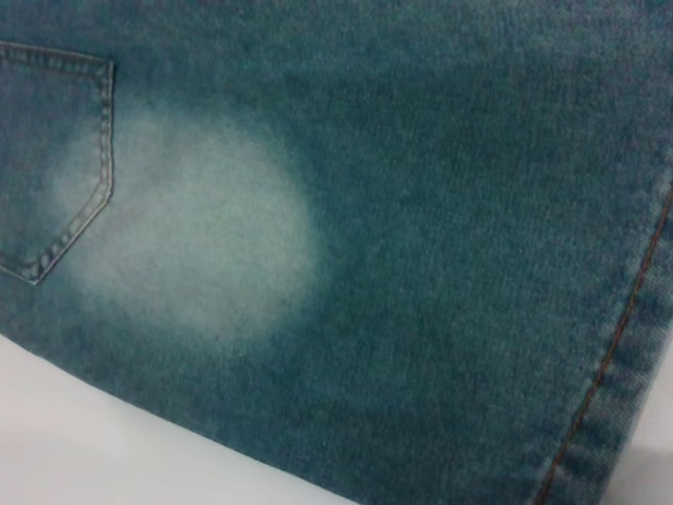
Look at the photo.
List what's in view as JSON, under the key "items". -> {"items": ["blue denim garment", "stitched pocket", "faded patch", "seam with brown thread", "white surface"]}
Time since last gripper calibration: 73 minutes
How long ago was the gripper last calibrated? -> The gripper was last calibrated 73 minutes ago.
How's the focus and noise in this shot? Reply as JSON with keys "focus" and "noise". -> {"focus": "soft", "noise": "grainy"}
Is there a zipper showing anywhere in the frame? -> No, there's no zipper visible in the frame.
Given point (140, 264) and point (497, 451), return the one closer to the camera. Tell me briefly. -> Looking at point (140, 264) and point (497, 451), what sits nearer the lens is point (497, 451).
